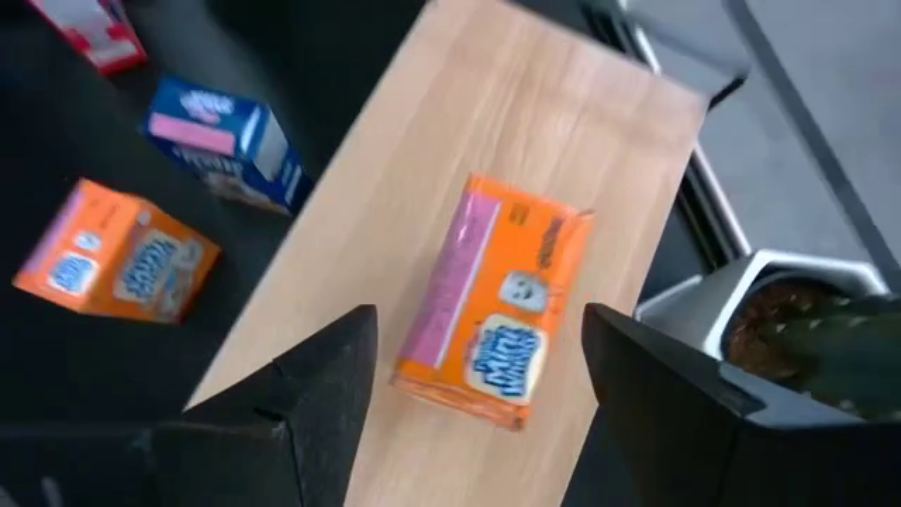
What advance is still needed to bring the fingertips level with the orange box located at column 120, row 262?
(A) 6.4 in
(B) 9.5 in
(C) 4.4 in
(A) 6.4 in
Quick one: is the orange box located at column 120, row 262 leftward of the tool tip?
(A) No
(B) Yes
(B) Yes
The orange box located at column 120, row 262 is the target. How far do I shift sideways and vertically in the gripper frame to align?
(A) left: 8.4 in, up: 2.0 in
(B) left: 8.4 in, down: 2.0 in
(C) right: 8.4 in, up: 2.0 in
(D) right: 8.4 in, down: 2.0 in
(B) left: 8.4 in, down: 2.0 in
